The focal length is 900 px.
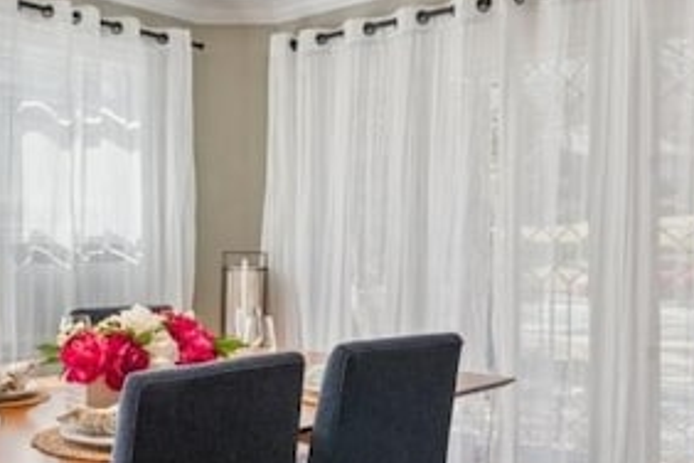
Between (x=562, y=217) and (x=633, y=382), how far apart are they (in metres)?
0.67

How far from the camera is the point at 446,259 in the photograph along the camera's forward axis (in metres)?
3.87

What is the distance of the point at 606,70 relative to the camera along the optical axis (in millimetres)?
3515

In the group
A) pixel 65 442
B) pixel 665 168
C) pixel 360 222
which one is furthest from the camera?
pixel 360 222

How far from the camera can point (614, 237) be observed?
11.3 ft

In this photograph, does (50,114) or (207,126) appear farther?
(207,126)

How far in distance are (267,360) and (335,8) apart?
303 cm

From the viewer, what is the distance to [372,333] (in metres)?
4.12

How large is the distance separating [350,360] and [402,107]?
221cm

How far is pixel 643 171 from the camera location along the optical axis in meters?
3.41

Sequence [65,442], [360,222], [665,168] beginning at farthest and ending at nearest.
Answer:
[360,222] > [665,168] > [65,442]

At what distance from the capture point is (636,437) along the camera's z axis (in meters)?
3.35

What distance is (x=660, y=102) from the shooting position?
3.41 meters

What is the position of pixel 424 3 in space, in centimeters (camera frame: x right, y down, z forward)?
(31, -97, 414)

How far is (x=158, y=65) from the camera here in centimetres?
427

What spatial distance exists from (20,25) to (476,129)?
192 centimetres

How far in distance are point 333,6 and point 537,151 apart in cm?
133

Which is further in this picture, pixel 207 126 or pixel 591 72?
pixel 207 126

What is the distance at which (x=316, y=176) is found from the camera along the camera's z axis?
4337mm

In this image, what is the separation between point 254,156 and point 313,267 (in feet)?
2.41

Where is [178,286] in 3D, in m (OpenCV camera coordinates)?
(-0.82, 0.27, 4.27)

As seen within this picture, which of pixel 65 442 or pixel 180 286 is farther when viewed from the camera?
pixel 180 286

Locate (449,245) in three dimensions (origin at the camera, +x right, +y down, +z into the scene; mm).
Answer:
(412, 66, 3862)
